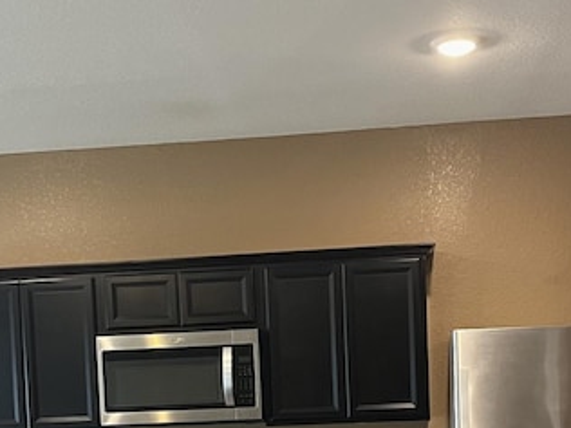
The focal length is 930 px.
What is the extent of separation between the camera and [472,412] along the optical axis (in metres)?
3.84

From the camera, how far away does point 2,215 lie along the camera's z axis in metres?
4.61

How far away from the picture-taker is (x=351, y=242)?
4.47m

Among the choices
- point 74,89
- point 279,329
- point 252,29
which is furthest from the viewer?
point 279,329

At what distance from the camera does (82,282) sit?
13.8ft

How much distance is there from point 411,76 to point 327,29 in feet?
2.34

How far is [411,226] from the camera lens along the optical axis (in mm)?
4457

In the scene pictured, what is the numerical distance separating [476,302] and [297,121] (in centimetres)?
120

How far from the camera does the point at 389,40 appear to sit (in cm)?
310

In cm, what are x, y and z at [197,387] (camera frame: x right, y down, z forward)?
(-40, 78, 414)

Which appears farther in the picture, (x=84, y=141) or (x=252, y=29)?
(x=84, y=141)

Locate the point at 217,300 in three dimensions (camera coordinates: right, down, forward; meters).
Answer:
(-0.31, 0.39, 4.17)

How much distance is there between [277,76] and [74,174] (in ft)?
5.08

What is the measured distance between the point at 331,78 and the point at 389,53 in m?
0.36

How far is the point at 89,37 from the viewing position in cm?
292

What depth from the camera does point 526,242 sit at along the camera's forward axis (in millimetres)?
4414

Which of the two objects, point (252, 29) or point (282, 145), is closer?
point (252, 29)

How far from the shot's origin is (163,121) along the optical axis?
4130 mm

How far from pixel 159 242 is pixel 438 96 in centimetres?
154

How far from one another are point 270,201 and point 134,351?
99 cm

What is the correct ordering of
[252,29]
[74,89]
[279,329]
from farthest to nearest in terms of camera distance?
[279,329] > [74,89] > [252,29]

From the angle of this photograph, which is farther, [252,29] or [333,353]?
[333,353]

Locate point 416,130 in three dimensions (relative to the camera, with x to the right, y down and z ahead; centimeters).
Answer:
(62, -40, 449)
